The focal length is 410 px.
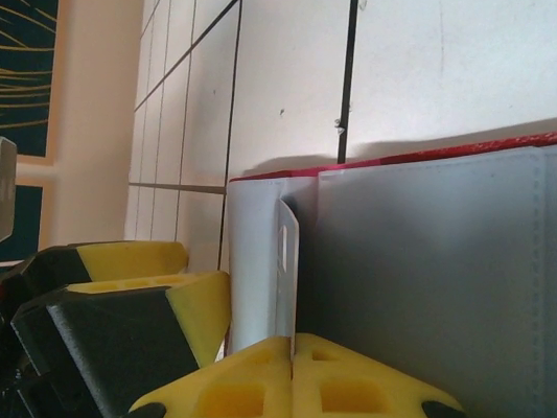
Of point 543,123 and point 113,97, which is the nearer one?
point 543,123

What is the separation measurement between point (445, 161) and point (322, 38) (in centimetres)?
7.7

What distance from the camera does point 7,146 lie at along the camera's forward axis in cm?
16.3

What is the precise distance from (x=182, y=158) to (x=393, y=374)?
9.91 inches

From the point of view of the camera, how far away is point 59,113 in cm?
58.8

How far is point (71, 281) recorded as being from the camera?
0.234 metres

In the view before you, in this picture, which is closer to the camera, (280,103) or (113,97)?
(280,103)

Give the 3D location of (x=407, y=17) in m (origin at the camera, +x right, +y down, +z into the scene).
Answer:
(0.031, -0.046, 0.099)

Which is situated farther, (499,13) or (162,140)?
(162,140)

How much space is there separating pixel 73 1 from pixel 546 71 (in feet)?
2.229

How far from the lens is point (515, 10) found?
7.3 centimetres

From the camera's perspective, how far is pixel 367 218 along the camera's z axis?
9.4 cm

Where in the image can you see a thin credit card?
(285, 254)

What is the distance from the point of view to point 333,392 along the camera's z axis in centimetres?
7.1

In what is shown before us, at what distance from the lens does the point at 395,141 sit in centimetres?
10.0

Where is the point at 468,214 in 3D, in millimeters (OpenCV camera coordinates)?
(32, 1, 69)

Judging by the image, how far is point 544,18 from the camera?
69 millimetres

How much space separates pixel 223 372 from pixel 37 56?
648 millimetres
